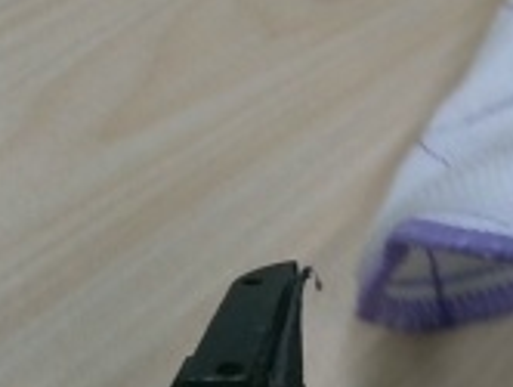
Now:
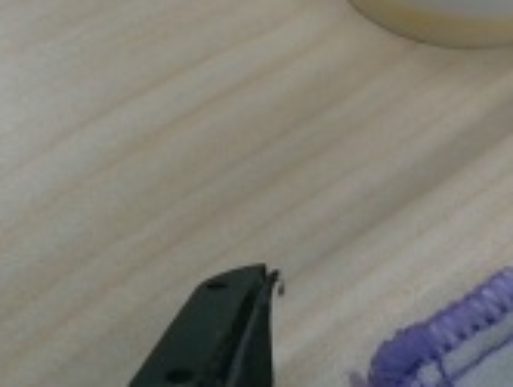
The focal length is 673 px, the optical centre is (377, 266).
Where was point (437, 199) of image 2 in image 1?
out of view
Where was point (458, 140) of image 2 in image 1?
out of view
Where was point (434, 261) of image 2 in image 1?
out of view
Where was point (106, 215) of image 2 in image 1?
out of view
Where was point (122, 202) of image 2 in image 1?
out of view
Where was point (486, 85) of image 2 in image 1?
out of view
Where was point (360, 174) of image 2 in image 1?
out of view
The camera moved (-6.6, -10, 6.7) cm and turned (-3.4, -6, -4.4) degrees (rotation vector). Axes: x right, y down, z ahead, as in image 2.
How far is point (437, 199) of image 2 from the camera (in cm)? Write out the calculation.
Same point in image 1: out of view, so can't triangulate
Estimated depth: about 14.0 cm
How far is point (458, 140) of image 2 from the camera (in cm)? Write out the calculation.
Same point in image 1: out of view, so can't triangulate
Estimated depth: about 14.8 cm
